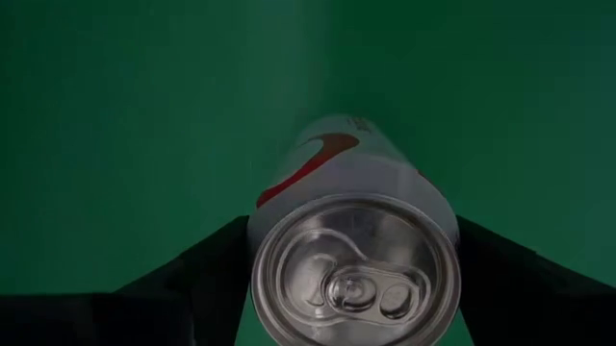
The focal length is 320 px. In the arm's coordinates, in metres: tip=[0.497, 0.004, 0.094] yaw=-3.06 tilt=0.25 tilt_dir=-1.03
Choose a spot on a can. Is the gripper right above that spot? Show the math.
Can: at (353, 225)
Where the gripper would land: (341, 229)
Error right in the image ≈ 0.004 m
Error up in the image ≈ 0.009 m
Image right, in the arm's axes = (cos(yaw), sin(yaw)) = (cos(-3.06), sin(-3.06)) = (-0.997, -0.082)
Image up, in the arm's axes = (-sin(yaw), cos(yaw)) = (0.082, -0.997)
Move = error right × image right + error up × image up = 0.004 × (-0.997, -0.082) + 0.009 × (0.082, -0.997) = (-0.003, -0.009) m
Target = tip + move = (0.497, 0.004) + (-0.003, -0.009) = (0.494, -0.005) m
Distance to move = √((-0.003)² + (-0.009)²) = 0.009 m
Lined up (within 0.02 m)? 0.009 < 0.02, so yes
